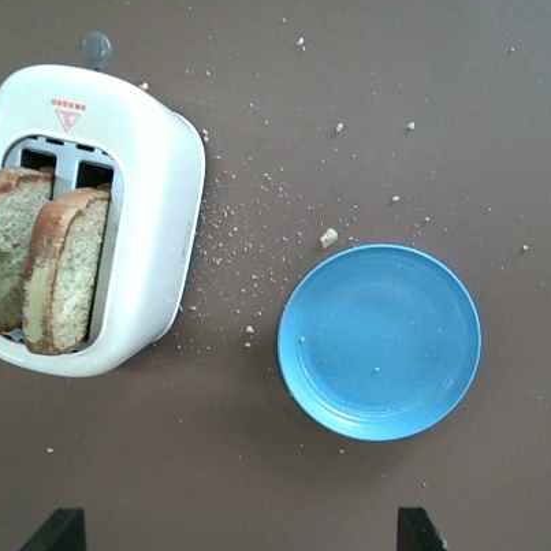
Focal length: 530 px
If the gripper is at the image centre, which way, left or right, must it move in the image to get away from the white two-slot toaster? right
Looking at this photo's reflection in a mirror, which side of the picture is the blue plate at pixel [379, 332] on, right or left? left
Does the white two-slot toaster lie within pixel columns width / 2 to width? no
